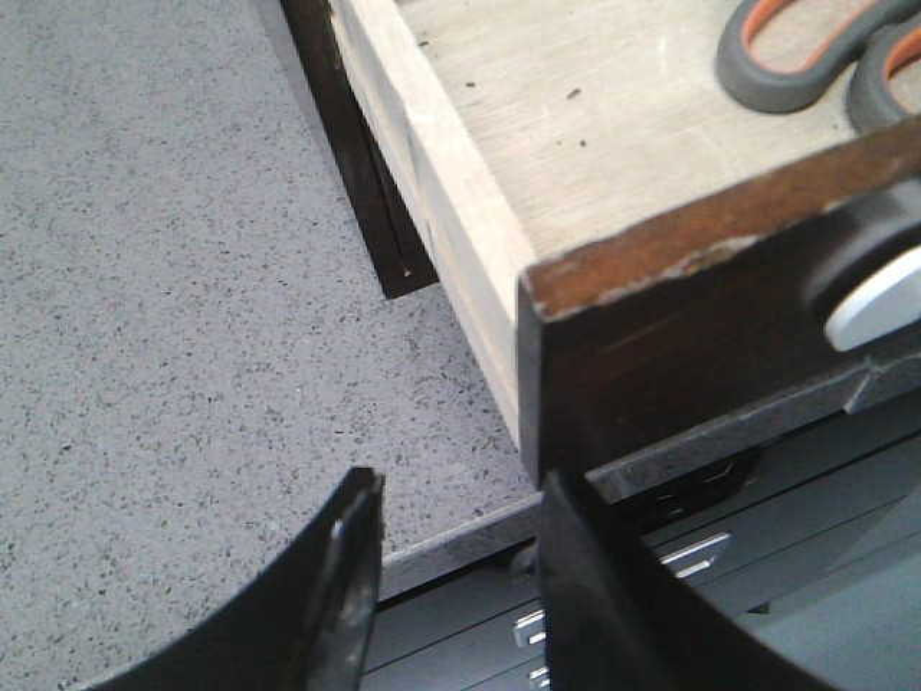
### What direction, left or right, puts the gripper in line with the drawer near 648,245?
Right

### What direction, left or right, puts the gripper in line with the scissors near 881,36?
Right

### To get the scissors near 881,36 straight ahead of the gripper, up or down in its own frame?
Up

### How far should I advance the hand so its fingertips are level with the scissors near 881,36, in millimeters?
108 millimeters

